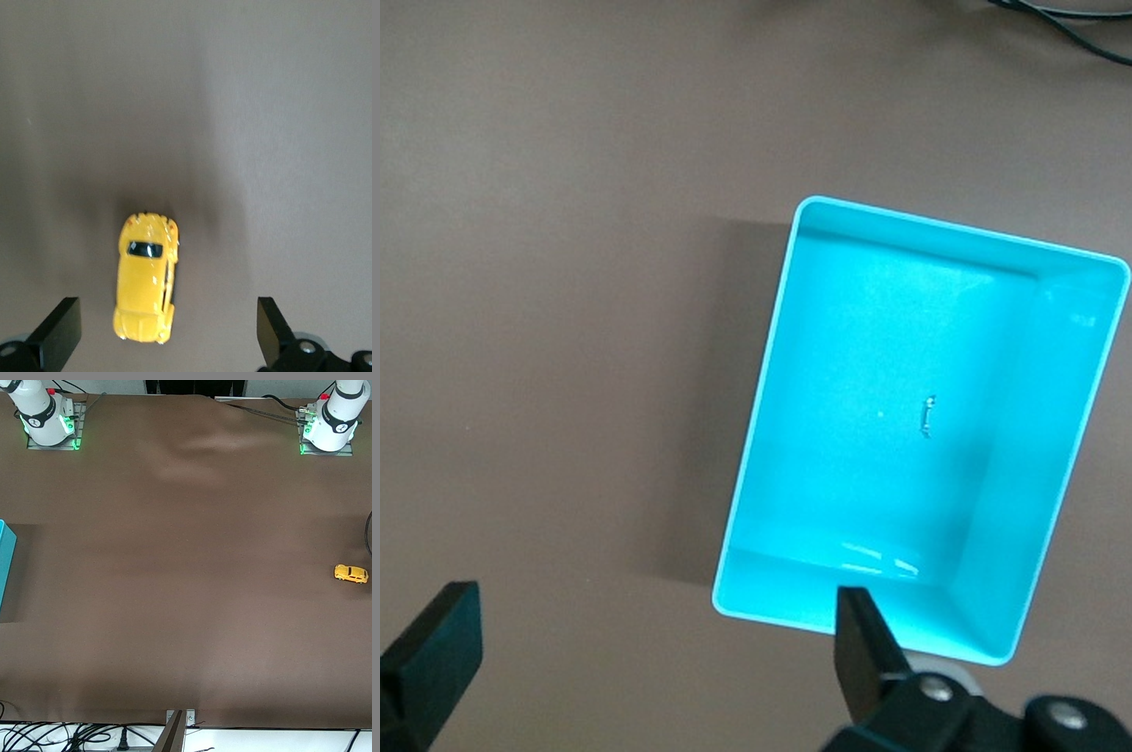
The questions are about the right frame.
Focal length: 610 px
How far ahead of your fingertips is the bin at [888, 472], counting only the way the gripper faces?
about 38.3 cm
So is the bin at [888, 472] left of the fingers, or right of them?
right
